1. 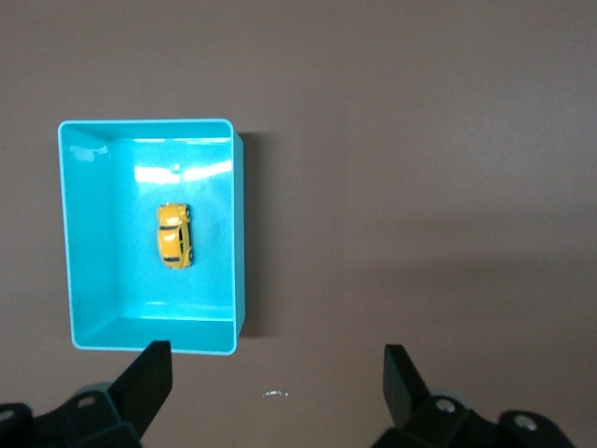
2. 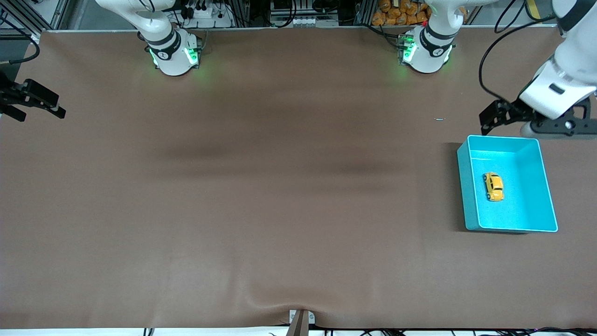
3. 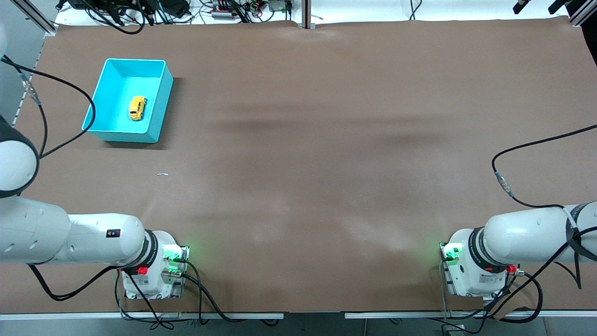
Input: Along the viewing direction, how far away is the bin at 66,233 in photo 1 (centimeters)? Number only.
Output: 49.6
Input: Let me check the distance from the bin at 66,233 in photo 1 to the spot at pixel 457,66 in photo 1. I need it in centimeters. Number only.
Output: 61.1
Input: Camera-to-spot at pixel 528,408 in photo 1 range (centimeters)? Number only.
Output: 58.8
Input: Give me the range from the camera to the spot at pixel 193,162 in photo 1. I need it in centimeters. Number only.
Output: 57.9
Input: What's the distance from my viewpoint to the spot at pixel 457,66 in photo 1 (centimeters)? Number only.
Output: 53.5
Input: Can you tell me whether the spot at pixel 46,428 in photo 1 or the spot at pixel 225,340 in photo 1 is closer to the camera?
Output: spot at pixel 46,428 in photo 1
